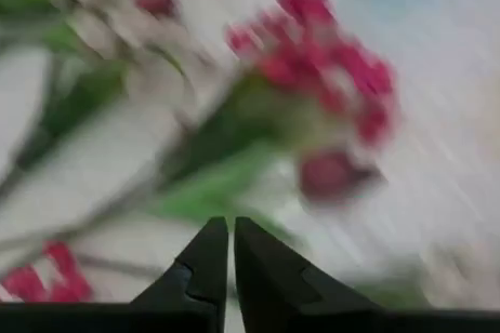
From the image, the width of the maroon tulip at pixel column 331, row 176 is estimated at three centimetres.
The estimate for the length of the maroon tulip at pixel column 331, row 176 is four centimetres.
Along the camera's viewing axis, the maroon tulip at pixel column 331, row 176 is twenty-two centimetres out.
